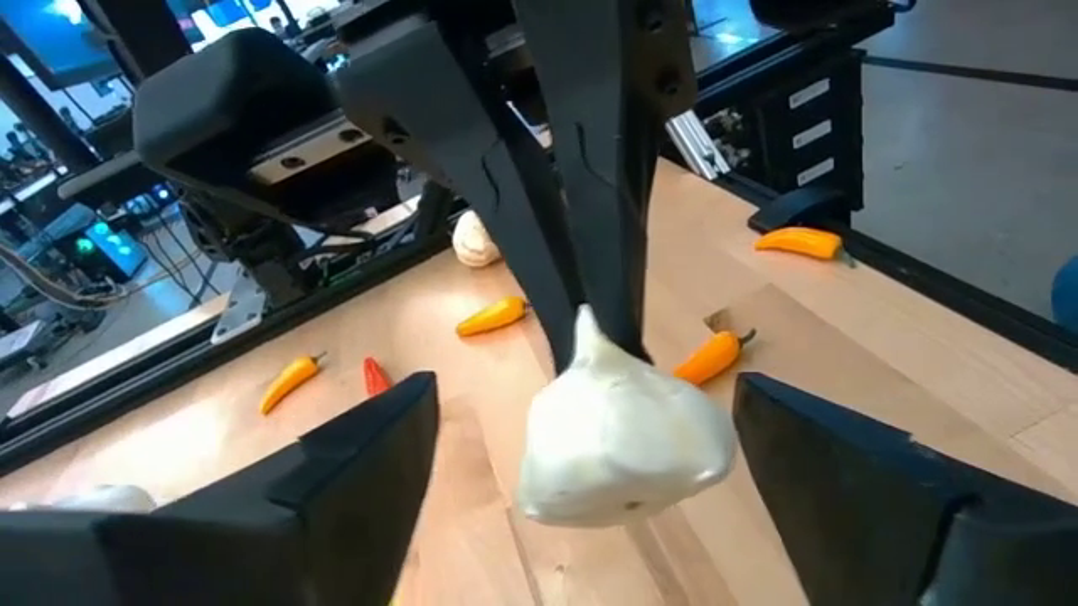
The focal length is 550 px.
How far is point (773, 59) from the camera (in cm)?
52.1
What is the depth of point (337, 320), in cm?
48.1
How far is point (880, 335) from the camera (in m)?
0.259
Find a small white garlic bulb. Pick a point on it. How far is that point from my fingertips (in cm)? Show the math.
Where the fingertips would meet: at (594, 403), depth ≈ 11.0 cm
Small white garlic bulb: at (630, 443), depth ≈ 8.2 cm
Forward = object depth − fingertip depth = 8.2 − 11.0 = -2.8 cm
Right of the fingertips ≈ 0.3 cm
Down from the fingertips ≈ 0.1 cm
Total distance = √(forward² + right² + down²) = √((-2.8)² + 0.3² + 0.1²) = 2.8 cm
